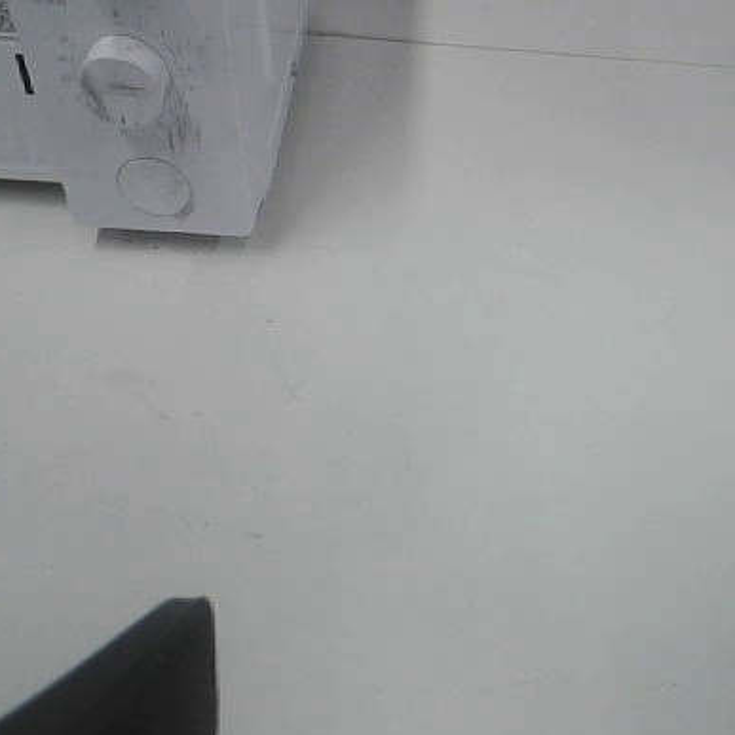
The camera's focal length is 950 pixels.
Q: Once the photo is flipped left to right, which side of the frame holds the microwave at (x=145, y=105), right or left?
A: right
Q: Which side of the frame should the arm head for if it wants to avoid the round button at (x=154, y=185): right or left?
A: right
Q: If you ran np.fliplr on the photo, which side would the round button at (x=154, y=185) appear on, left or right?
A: right
